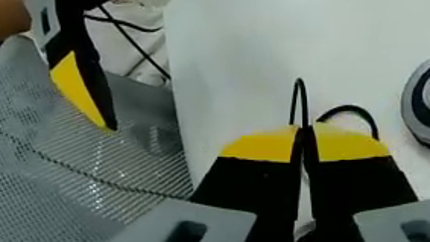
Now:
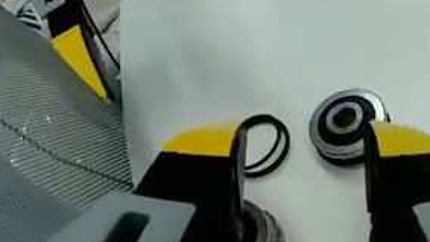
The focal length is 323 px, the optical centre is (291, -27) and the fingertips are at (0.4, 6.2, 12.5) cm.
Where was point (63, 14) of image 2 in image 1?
[61, 42]
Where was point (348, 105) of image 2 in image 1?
out of view
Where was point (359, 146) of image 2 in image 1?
out of view
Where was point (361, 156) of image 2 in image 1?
out of view
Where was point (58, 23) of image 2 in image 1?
[56, 53]
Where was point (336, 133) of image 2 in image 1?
out of view
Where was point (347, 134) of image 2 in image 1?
out of view
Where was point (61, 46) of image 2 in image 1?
[59, 76]
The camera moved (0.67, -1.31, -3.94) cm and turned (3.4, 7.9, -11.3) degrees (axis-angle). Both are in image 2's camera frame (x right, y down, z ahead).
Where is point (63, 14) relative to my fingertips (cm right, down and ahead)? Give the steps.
In image 1: (61, 42)
Lens distortion: too large to triangulate
Depth by eye ~ 15.5 cm
Right of the camera ~ -13.5 cm
Down from the camera ~ 2.4 cm
Offset = (right, down, depth) - fingertips = (-13.5, 2.4, 15.5) - (0.4, 6.2, 12.5) = (-13.9, -3.8, 3.0) cm
Between the fingers? no
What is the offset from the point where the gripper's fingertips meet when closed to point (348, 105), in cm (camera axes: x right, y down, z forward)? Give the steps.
In image 1: out of view, so can't triangulate
Depth by eye ~ 15.8 cm
Right of the camera ~ 3.0 cm
Down from the camera ~ 7.0 cm
Offset = (right, down, depth) - fingertips = (3.0, 7.0, 15.8) - (0.4, 6.2, 12.5) = (2.6, 0.8, 3.3) cm
Between the fingers? no
